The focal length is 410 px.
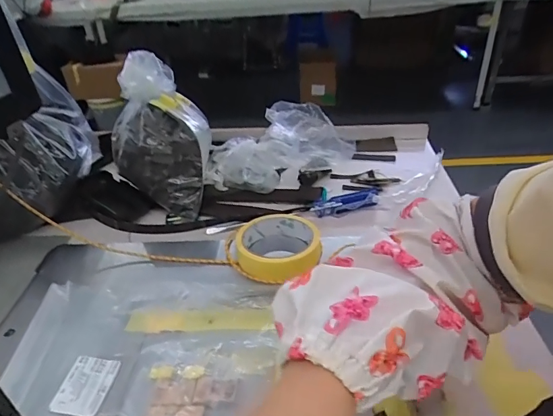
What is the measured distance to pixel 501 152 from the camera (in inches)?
94.25

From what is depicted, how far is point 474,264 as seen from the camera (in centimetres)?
29.7

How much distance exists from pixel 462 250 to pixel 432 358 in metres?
0.081

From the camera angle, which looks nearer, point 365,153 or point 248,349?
point 248,349

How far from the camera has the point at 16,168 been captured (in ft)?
1.579

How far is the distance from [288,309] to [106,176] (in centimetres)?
42.3

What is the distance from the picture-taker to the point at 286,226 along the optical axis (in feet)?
1.639

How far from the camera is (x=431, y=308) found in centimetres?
24.0

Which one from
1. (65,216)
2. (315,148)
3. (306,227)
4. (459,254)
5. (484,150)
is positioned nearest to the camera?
(459,254)

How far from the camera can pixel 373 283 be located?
0.854 feet

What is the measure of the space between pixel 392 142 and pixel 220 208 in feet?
1.076

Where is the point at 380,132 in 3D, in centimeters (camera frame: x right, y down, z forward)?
(17.9, -13.1, 71.2)

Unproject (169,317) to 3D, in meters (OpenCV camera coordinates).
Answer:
(-0.104, 0.107, 0.403)

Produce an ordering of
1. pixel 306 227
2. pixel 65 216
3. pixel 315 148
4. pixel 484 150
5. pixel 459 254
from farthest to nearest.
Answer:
pixel 484 150
pixel 315 148
pixel 65 216
pixel 306 227
pixel 459 254

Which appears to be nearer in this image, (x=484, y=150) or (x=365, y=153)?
(x=365, y=153)

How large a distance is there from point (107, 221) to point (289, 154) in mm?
262

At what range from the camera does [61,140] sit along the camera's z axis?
55.9cm

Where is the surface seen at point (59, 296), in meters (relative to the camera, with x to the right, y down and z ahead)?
(-0.228, 0.093, 0.435)

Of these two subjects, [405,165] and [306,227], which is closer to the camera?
[306,227]

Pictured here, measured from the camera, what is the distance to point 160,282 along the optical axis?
0.440 m

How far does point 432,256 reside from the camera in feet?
0.955

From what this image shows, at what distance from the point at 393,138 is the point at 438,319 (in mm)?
518

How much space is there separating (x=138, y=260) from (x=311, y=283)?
27.3cm
